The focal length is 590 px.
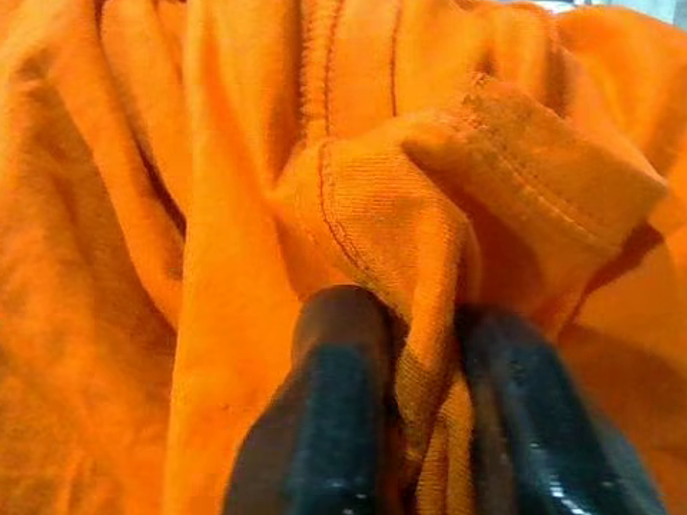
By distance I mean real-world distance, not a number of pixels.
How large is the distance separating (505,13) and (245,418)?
0.10m

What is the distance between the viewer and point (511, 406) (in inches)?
2.47

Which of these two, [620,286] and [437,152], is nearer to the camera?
[437,152]

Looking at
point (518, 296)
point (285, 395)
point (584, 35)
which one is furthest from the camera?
point (584, 35)

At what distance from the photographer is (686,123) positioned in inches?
5.04

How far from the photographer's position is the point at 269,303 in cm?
10.1

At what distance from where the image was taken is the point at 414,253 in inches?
3.11

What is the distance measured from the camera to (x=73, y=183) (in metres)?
0.12

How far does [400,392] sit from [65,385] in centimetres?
7.2

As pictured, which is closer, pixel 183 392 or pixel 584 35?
pixel 183 392

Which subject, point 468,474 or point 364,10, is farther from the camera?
point 364,10

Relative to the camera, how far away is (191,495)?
0.09 m

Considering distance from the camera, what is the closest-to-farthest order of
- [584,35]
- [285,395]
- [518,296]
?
1. [285,395]
2. [518,296]
3. [584,35]

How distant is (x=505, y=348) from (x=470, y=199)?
23 mm

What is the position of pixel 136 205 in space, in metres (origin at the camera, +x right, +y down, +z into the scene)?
(-0.041, -0.010, 0.120)

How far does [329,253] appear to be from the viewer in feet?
0.28

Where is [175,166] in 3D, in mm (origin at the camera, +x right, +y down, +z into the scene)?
(-34, -18, 120)

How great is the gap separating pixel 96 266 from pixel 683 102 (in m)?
0.13

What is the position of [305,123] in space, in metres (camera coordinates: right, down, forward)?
(-0.007, -0.024, 0.109)

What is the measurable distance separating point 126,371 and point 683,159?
12.5cm

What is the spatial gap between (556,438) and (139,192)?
3.74 inches

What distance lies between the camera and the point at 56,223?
117 mm

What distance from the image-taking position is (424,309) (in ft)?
0.25
